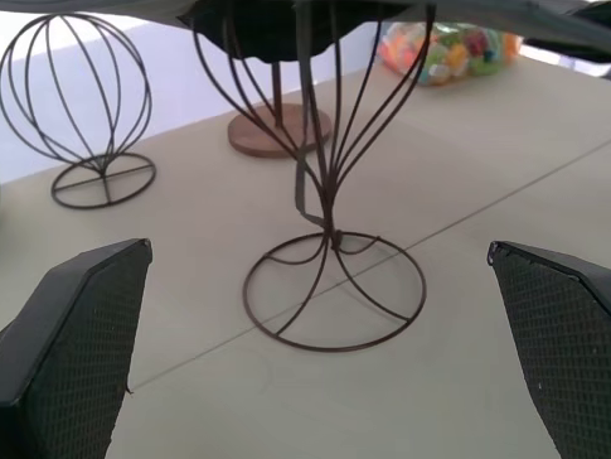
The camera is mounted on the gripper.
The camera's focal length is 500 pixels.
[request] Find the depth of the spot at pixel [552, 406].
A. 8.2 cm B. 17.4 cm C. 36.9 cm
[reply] A. 8.2 cm
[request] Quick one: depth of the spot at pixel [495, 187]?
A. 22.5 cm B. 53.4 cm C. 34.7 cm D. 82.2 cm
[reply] B. 53.4 cm
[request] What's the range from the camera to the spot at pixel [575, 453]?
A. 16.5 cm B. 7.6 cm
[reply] B. 7.6 cm
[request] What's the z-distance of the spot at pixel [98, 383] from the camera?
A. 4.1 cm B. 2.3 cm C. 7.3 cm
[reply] C. 7.3 cm
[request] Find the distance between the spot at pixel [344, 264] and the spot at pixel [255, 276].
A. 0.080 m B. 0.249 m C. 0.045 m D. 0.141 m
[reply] A. 0.080 m
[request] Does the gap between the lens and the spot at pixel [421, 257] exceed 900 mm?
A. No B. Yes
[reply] A. No
